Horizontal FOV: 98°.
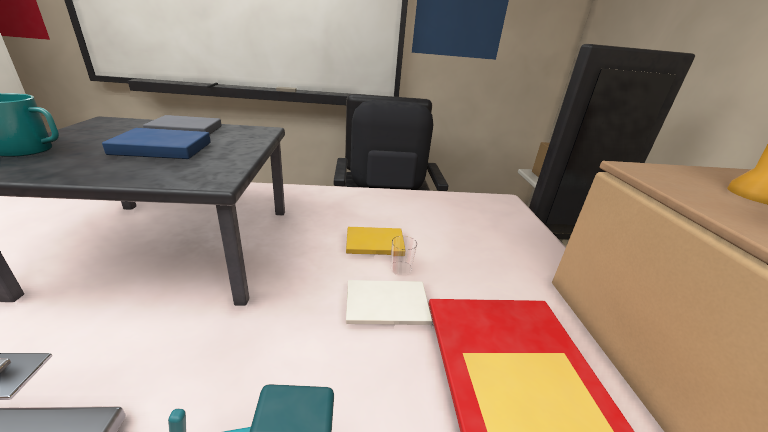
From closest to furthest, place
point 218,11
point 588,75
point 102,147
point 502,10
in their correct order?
point 102,147 < point 588,75 < point 218,11 < point 502,10

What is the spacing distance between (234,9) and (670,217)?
2332 mm

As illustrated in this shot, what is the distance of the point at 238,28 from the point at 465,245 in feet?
6.372

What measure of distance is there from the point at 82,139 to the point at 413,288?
90.3 centimetres

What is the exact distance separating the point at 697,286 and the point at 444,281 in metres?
0.515

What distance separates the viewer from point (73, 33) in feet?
6.846

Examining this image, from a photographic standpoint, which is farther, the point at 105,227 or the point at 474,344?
the point at 105,227

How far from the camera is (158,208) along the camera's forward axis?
1.148m

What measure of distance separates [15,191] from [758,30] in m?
2.276

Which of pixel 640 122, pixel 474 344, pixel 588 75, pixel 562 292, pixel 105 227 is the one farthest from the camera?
pixel 640 122

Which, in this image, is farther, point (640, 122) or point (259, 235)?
point (640, 122)

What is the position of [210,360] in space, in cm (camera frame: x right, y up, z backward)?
(-34.0, -28.3, -65.6)

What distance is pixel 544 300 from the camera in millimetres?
889

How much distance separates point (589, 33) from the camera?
86.23 inches

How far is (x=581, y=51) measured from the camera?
1171 mm

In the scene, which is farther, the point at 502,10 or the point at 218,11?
the point at 502,10

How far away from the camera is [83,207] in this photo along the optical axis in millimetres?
1116

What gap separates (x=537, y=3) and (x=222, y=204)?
2.413m

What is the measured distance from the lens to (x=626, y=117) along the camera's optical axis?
4.073 ft

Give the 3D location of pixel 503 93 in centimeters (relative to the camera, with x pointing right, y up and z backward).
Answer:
(86.5, 88.7, -242.2)

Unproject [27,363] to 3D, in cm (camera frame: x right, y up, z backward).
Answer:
(-40.2, -16.6, -37.7)

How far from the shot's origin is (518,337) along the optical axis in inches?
28.74

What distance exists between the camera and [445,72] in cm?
232.9
